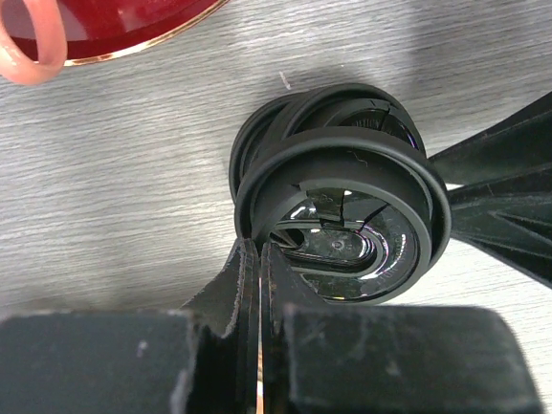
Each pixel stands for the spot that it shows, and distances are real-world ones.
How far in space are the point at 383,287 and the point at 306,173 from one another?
0.062m

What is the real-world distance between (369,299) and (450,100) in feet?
0.426

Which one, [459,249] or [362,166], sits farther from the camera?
[459,249]

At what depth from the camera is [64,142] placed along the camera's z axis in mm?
215

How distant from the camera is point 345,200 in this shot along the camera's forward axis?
136mm

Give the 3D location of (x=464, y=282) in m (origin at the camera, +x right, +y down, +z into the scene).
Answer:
(0.136, 0.055, 0.274)

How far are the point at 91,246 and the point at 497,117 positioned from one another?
26.7 centimetres

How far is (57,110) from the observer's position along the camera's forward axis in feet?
0.678

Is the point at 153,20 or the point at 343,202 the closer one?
the point at 343,202

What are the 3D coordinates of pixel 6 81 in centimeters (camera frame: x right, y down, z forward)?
(-14.8, -6.9, 19.9)

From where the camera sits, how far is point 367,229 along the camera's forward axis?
14.3 cm

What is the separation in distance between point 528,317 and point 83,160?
33.7 cm

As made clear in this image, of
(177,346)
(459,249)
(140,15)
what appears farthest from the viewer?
(459,249)

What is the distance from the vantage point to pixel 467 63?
0.687 ft

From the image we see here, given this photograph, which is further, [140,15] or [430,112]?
[430,112]

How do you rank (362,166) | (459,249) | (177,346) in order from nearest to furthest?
(177,346) → (362,166) → (459,249)

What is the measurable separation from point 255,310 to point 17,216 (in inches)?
8.59

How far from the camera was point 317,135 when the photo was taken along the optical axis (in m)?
0.133

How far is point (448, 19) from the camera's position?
199 mm

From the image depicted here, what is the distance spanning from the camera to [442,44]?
205 millimetres

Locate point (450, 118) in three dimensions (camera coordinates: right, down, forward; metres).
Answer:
(0.103, -0.053, 0.222)

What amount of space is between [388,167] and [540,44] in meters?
0.150

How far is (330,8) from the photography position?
194mm
